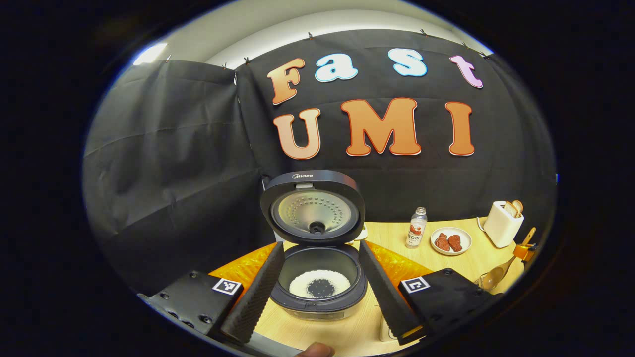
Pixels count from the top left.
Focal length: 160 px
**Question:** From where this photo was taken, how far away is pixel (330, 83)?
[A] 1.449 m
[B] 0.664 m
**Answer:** [B] 0.664 m

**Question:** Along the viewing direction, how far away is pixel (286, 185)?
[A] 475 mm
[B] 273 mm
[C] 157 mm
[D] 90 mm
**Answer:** [B] 273 mm

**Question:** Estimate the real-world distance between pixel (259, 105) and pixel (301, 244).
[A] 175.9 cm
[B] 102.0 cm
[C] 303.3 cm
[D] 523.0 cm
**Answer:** [B] 102.0 cm

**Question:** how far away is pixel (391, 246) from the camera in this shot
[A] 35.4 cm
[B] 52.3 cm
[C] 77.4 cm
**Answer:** [B] 52.3 cm

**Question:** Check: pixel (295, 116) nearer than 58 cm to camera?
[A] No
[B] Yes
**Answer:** [A] No

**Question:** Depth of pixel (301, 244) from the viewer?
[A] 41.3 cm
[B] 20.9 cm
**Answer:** [A] 41.3 cm

